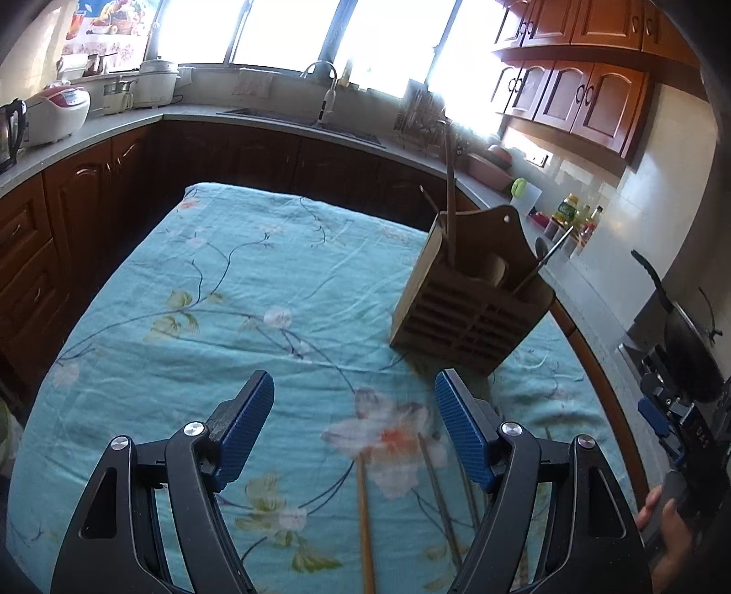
**how much further is the spot at pixel <329, 99> than the spot at pixel <167, 289> from the cam
No need to be exact.**
39in

**depth of the wooden utensil holder located at <471, 302>
No need to be exact.**
10in

**Please report the distance between the lens and the floral teal cloth located at <219, 283>. No need to be exact.**
12in

**Can you tell me which is farther away, the spot at pixel <268, 202> or the spot at pixel <465, 306>?**
The spot at pixel <268, 202>

**What distance is the spot at pixel <359, 77> from the camera at? No need to be exact.**
51in

**I'd like the distance from the camera to the spot at pixel <347, 242>. No need to be exact.**
18in

**what depth is the spot at pixel <257, 347> at
No need to be exact.**
10in

**Compute the norm of the vector from the floral teal cloth located at <219, 283> to the wooden utensil holder located at <471, 302>. No need to be exact.**
11in

